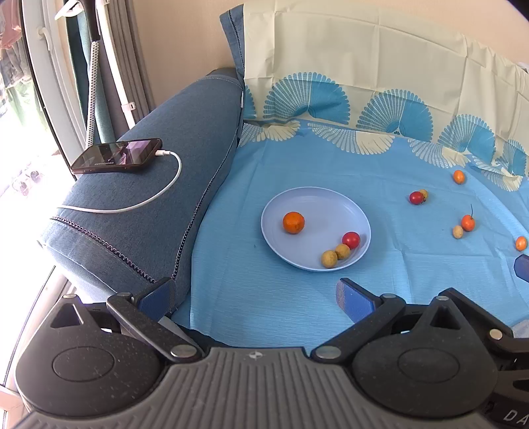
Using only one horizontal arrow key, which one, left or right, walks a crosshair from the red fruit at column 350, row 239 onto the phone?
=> left
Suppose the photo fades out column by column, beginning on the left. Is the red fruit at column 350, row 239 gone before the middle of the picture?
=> no
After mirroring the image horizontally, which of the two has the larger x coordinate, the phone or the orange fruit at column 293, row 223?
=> the phone
